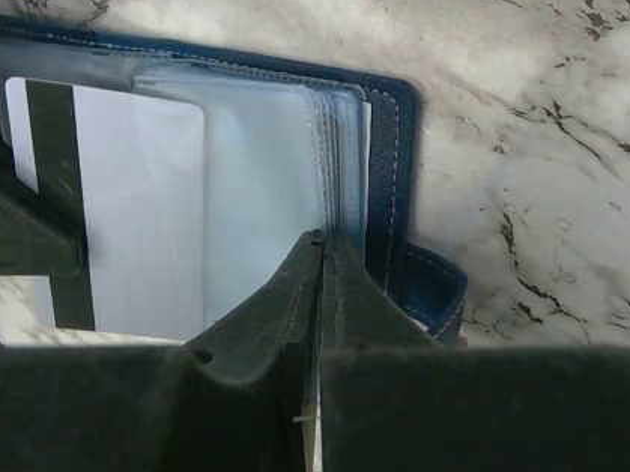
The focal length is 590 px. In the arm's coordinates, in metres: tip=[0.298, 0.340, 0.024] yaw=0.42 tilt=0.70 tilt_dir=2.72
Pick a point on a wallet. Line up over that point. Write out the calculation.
Wallet: at (363, 111)
Spot straight below the gripper: (350, 228)
Gap right in the picture ≈ 0.008 m
Gap up in the picture ≈ 0.035 m
Picture right, in the arm's axes = (cos(yaw), sin(yaw)) = (cos(0.42), sin(0.42)) = (0.913, 0.408)
Picture up, in the arm's axes = (-sin(yaw), cos(yaw)) = (-0.408, 0.913)
Move = gap right × picture right + gap up × picture up = 0.008 × (0.913, 0.408) + 0.035 × (-0.408, 0.913) = (-0.007, 0.035) m
Target = tip + move = (0.298, 0.340) + (-0.007, 0.035) = (0.291, 0.375) m
Length of the move = √((-0.007)² + 0.035²) = 0.036 m
Lined up before moving (within 0.02 m)? 0.036 ≥ 0.02, so no
